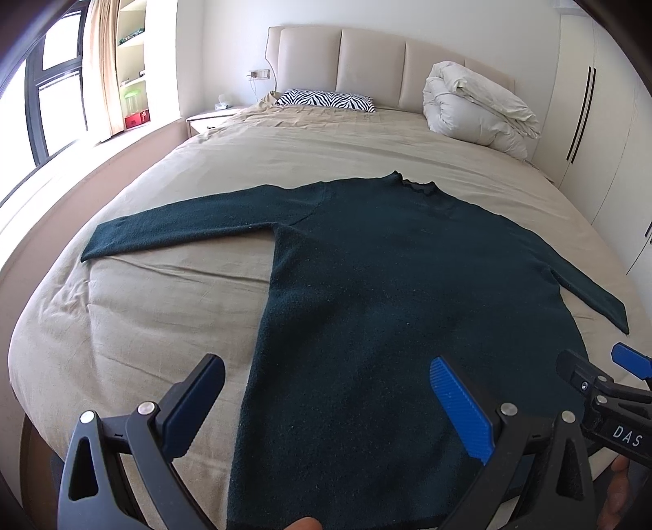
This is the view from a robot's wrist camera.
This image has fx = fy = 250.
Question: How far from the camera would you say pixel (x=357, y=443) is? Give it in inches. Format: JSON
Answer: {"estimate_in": 6.7}

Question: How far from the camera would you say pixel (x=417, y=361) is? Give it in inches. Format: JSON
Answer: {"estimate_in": 8.8}

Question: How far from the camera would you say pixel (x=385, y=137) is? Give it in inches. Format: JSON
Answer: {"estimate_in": 32.5}

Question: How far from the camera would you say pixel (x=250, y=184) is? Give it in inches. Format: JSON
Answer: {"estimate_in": 17.6}

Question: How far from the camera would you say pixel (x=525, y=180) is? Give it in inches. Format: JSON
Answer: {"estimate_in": 29.4}

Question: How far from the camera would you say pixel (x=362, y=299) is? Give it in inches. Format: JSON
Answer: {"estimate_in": 10.9}

